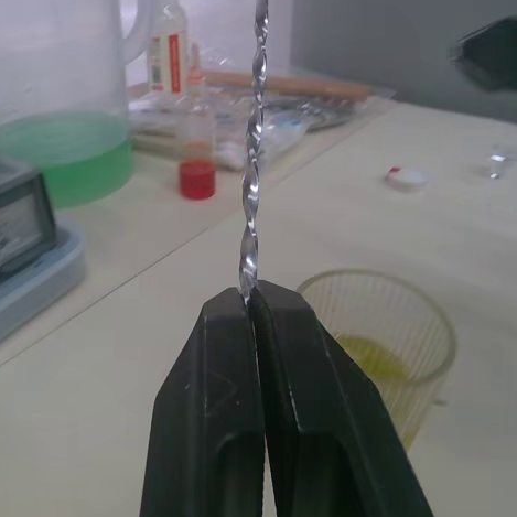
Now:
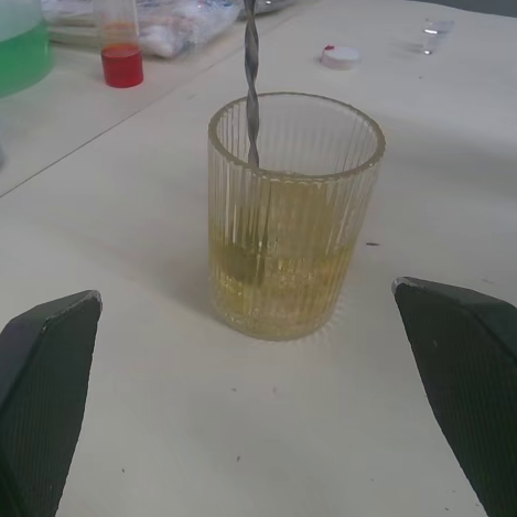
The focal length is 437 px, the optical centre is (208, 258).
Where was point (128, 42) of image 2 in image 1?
[204, 159]
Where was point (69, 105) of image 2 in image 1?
[146, 216]
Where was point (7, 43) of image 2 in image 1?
[97, 158]
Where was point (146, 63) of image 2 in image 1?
[218, 175]
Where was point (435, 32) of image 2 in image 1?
[503, 159]
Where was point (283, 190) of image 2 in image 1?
hidden
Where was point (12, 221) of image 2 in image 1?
[90, 341]
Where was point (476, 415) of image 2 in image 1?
on the gripper
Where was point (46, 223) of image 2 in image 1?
[121, 347]
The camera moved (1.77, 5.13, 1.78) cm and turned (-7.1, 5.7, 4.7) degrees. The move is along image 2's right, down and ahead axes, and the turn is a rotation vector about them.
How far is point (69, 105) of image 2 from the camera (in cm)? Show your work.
Same point in image 1: (146, 216)
Lens distortion: small
Corrected for the turn = (146, 216) rotated by (7.1, -5.7, -4.7) degrees = (94, 166)
Disparity in y = 166 - 105 = 61 px
Pixels from centre = 166 - 258 = -92 px
Depth = (focal length * move down - pixels from centre * move ahead) / disparity = (437 * 5.13 - (-92) * 1.78) / 61 = (2241.81 - (-163.76)) / 61 = 2405.57 / 61 = 39.4 cm
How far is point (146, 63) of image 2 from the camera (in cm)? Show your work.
Same point in image 1: (218, 175)
Lens distortion: small
Corrected for the turn = (218, 175) rotated by (7.1, -5.7, -4.7) degrees = (165, 118)
Disparity in y = 118 - 63 = 55 px
Pixels from centre = 118 - 258 = -140 px
Depth = (focal length * move down - pixels from centre * move ahead) / disparity = (437 * 5.13 - (-140) * 1.78) / 55 = (2241.81 - (-249.2)) / 55 = 2491.01 / 55 = 45.3 cm
